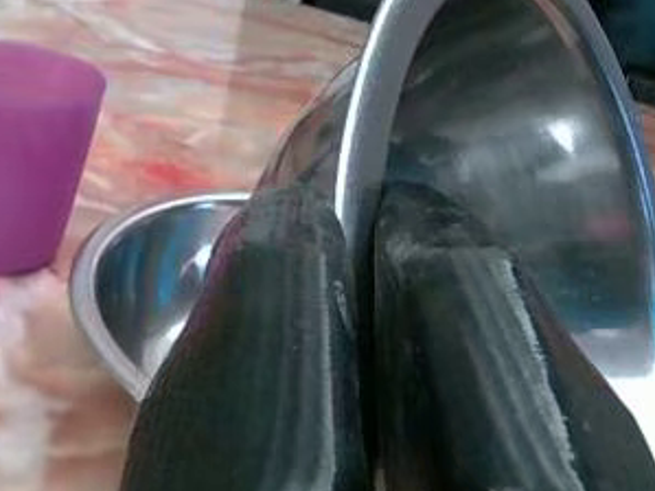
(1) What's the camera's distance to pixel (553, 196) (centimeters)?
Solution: approx. 20.0 cm
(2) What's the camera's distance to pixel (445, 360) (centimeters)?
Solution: approx. 6.7 cm
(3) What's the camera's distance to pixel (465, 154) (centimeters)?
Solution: approx. 19.0 cm
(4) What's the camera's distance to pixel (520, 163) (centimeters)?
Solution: approx. 19.6 cm
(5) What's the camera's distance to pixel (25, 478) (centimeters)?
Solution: approx. 27.3 cm
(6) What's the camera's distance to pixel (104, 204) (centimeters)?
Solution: approx. 44.5 cm
